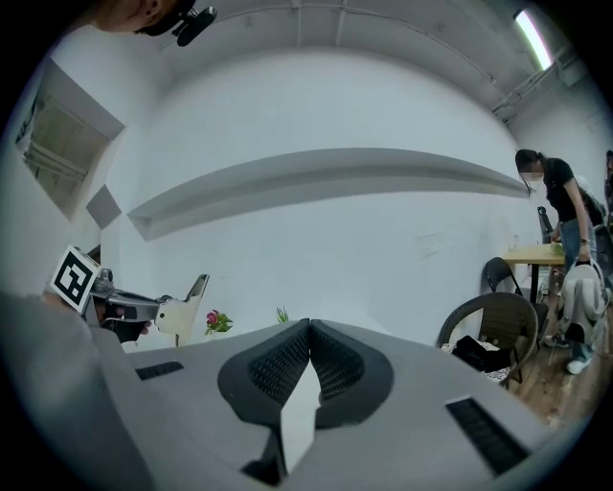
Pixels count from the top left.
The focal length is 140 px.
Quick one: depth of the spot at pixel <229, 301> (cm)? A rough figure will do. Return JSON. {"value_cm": 62}
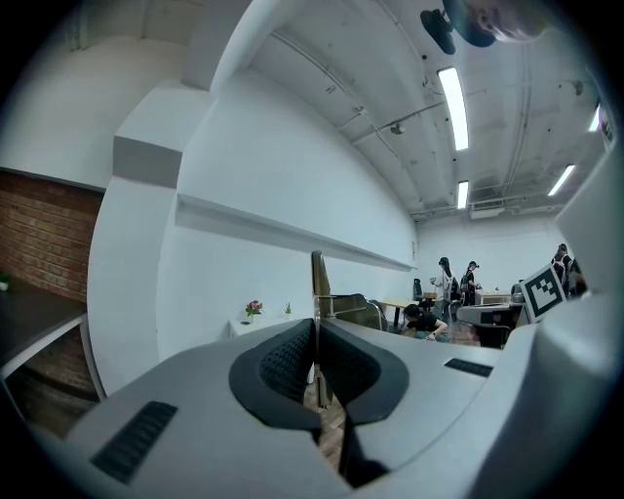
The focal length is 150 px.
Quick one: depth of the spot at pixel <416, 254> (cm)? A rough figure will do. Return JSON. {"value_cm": 443}
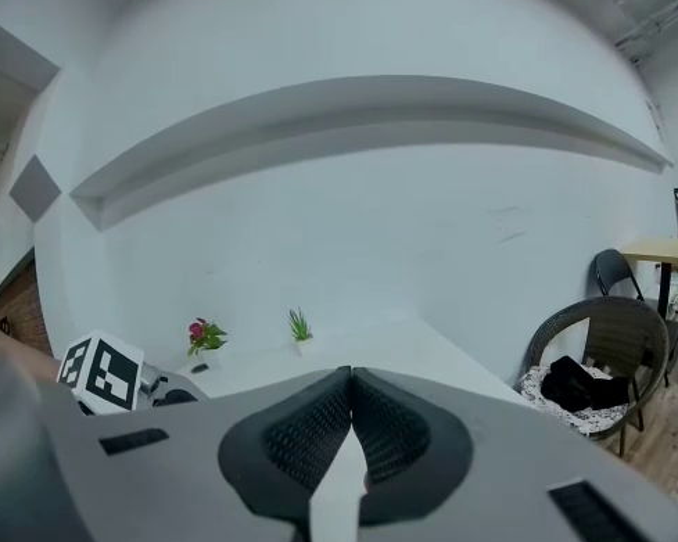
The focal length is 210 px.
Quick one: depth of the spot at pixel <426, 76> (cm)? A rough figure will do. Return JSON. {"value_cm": 45}
